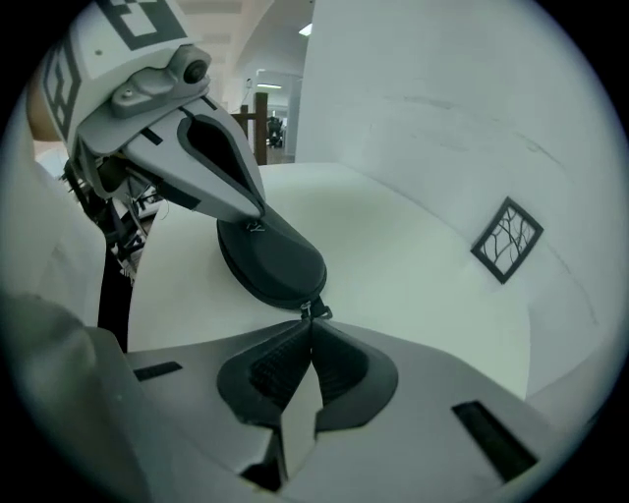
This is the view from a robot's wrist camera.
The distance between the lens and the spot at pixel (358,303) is 151 millimetres.
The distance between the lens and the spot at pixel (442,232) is 282 millimetres.
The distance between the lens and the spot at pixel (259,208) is 117 millimetres.
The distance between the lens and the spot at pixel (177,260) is 152 millimetres.
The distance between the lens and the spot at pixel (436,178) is 304 millimetres.
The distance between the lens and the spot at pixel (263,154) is 1790 millimetres.
